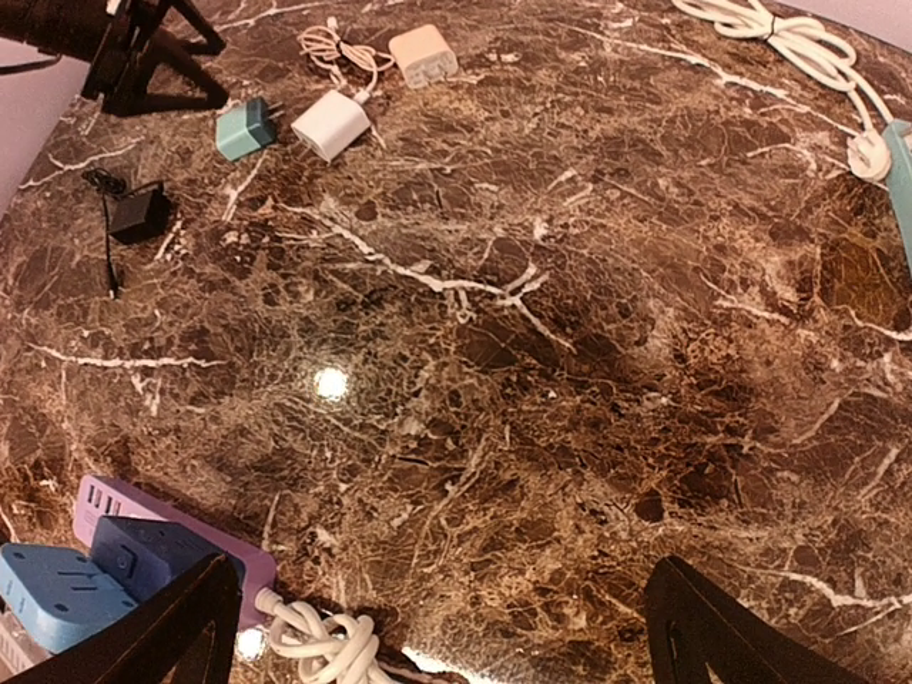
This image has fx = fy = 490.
Query: Does the light blue plug block at [61, 597] lie left or right of the jaws?
Result: left
Query: how far is the light blue plug block at [61, 597] off the gripper line vertically in the hand cam
Give it in m. Round it. Leave out the unit. Positive means up.
Result: -0.06
Query: What planar move lines the claw up with the adapter at [425, 60], no forward motion (m)? Round it. Leave out the unit. Count right and up as positive.
Result: (-0.01, 0.14)
Query: Along the gripper's pointing direction, would the light blue plug block at [61, 597] lie beyond a 0.03m advance?
Result: no
